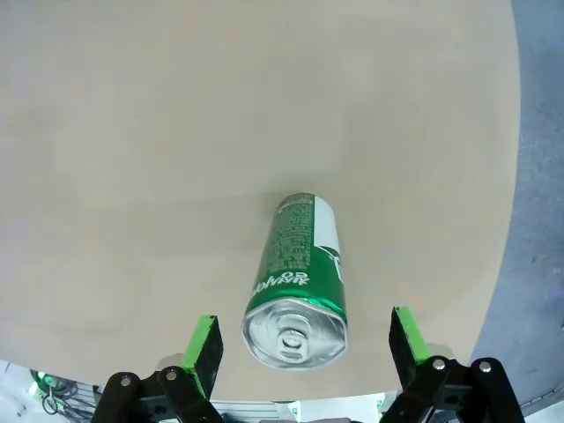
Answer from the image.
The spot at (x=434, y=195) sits 24 cm from the camera.
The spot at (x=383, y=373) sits 33 cm from the camera.
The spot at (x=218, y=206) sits 27 cm from the camera.
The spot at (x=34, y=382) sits 56 cm from the camera.
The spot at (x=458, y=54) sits 19 cm from the camera.
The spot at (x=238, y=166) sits 26 cm from the camera.
